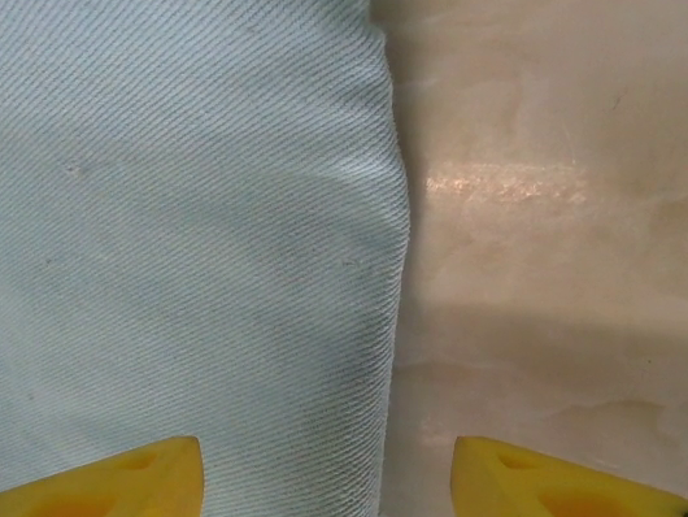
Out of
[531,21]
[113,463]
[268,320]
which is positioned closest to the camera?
[113,463]

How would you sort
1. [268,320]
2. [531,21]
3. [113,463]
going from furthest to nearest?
[268,320] > [531,21] > [113,463]

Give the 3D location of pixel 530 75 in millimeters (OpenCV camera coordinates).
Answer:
(36, -36, 101)

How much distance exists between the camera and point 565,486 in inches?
2.82

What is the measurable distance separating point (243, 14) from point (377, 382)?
0.277ft

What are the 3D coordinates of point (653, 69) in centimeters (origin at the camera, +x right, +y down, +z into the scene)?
(5.5, -3.3, 9.2)

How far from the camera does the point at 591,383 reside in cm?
10.5

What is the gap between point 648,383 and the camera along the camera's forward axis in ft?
0.329

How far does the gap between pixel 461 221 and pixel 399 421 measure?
0.053 metres

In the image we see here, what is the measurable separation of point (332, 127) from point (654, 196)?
0.205ft

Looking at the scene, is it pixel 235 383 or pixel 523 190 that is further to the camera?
pixel 235 383

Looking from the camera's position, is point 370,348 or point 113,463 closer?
point 113,463

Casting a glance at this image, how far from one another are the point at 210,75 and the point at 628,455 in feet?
0.388

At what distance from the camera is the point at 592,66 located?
96 mm

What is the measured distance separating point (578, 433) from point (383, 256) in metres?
0.055

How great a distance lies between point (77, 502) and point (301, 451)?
0.065 metres

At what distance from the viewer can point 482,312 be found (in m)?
0.114

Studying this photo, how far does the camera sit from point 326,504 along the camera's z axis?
0.124 m

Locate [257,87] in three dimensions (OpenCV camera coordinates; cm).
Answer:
(-1.8, -3.6, 10.9)

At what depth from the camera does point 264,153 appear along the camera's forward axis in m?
0.114

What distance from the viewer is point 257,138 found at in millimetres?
113

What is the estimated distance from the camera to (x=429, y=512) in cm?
12.8

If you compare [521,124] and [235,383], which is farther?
[235,383]
